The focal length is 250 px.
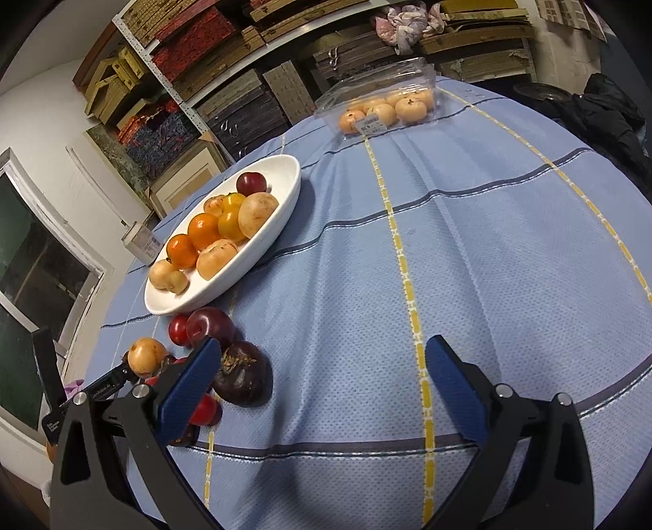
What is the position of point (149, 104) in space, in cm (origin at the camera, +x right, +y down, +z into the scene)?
(-117.3, -111.1, 112.1)

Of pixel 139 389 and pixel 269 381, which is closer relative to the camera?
pixel 139 389

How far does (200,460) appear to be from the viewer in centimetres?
13.0

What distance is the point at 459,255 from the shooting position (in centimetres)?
13.9

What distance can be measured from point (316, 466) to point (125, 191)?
71.31 inches

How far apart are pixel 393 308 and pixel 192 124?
1540 mm

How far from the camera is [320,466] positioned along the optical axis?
10.2cm

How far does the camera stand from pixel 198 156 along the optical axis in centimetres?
116.1

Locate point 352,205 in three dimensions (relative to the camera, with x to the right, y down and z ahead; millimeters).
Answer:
(28, -57, 223)

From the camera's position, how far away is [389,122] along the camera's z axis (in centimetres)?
28.4

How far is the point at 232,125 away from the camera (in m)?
1.144

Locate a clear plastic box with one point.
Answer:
[383, 97]

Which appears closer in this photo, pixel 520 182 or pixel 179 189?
pixel 520 182

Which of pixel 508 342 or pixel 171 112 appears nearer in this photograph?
pixel 508 342

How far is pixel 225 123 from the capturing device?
1.130 meters

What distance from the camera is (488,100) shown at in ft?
0.743

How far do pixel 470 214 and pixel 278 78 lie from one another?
1.271m
